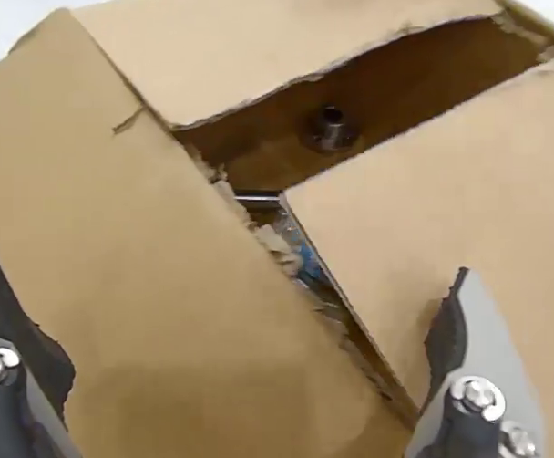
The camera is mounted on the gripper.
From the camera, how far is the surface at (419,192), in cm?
18.2 cm

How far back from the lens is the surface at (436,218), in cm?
17.9 cm

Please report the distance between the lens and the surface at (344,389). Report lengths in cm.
14.7 cm

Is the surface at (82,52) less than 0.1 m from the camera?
no

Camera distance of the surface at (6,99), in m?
0.210 m

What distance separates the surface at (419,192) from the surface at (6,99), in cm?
20.3 cm

